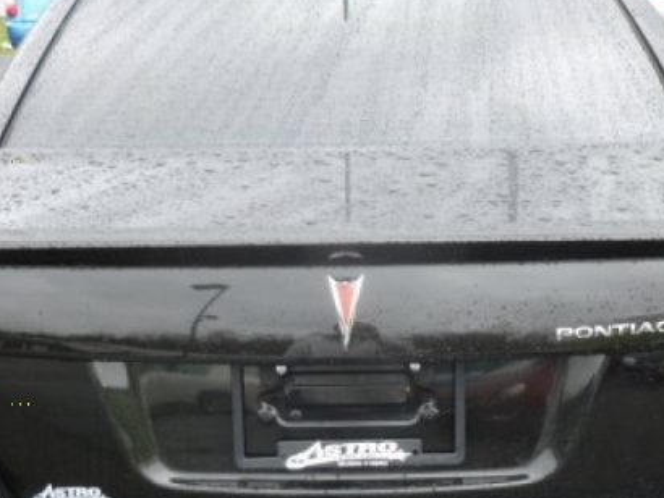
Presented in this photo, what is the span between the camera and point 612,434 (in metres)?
1.97

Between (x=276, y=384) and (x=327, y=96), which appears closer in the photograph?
(x=276, y=384)

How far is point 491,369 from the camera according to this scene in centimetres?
194

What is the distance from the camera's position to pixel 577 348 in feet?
6.30

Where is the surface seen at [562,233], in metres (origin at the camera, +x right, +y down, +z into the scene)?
(0.37, -0.02, 1.96)

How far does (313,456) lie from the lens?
6.46ft

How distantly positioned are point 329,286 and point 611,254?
18.0 inches

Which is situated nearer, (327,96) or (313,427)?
(313,427)

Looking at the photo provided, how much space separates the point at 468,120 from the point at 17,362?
1.06m

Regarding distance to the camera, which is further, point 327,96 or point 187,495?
point 327,96

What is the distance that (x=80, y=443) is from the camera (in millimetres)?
1991

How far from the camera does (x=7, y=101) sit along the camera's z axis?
264cm

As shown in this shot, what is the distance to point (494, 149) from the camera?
2371 millimetres

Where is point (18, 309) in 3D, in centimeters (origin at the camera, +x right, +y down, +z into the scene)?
(-51, 10, 196)

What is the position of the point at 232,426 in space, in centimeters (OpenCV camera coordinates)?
(-16, 29, 197)

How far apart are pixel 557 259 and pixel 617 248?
10 centimetres

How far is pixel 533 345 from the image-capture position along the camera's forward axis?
6.26 ft

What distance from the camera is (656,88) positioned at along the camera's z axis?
8.60ft

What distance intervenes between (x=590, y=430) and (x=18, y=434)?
943 mm

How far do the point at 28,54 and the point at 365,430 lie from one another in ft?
4.43

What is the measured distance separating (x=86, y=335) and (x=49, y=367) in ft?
0.29
